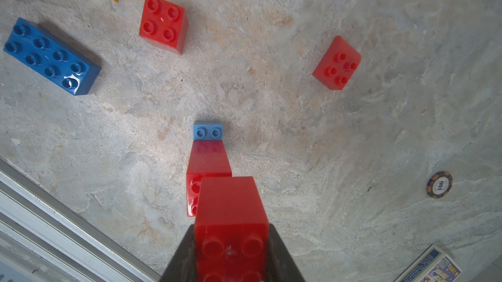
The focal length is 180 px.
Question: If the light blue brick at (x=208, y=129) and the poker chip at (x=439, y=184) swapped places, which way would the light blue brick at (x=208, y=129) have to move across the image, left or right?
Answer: right

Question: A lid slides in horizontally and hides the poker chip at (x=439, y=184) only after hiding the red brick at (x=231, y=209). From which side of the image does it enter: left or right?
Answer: left

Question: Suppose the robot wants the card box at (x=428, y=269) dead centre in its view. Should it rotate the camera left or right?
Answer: right

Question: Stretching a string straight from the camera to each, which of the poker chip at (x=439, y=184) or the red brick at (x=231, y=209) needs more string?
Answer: the poker chip

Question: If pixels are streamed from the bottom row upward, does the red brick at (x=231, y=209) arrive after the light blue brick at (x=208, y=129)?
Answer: no

